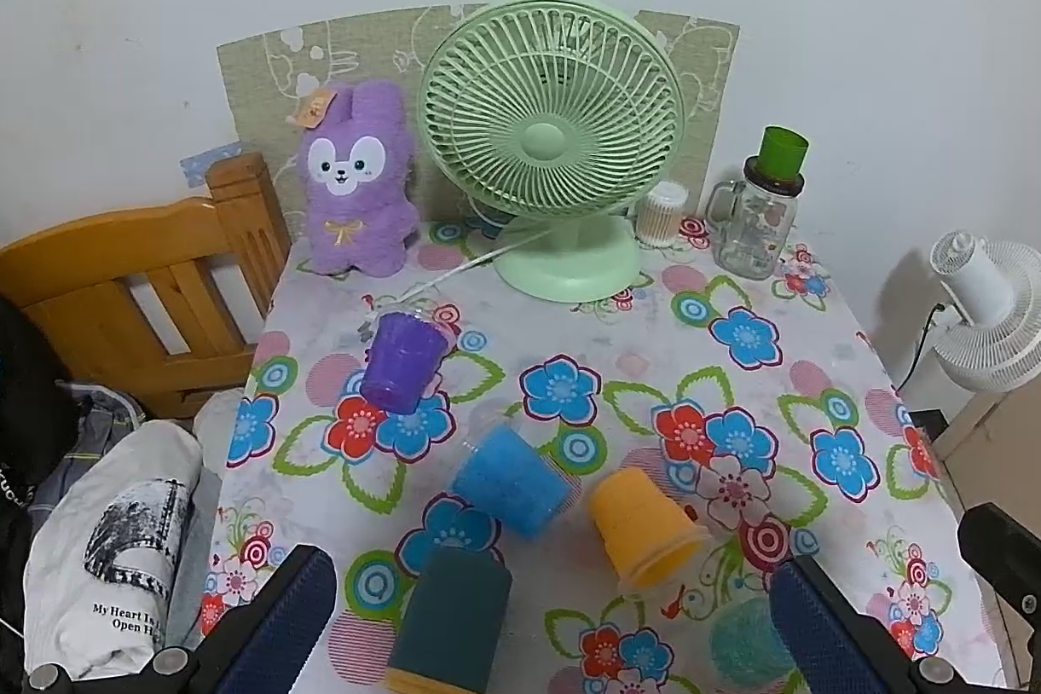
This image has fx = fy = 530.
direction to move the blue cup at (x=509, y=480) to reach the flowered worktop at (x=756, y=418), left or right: right
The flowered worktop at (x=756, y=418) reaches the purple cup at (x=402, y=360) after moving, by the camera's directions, 13 inches left, 2 inches up and 2 inches back.
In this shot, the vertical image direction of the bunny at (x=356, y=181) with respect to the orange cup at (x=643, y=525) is up.
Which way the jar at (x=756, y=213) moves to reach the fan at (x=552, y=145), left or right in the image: left.
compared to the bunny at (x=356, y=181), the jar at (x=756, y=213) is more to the right in this shot.
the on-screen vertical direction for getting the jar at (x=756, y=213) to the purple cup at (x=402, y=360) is down
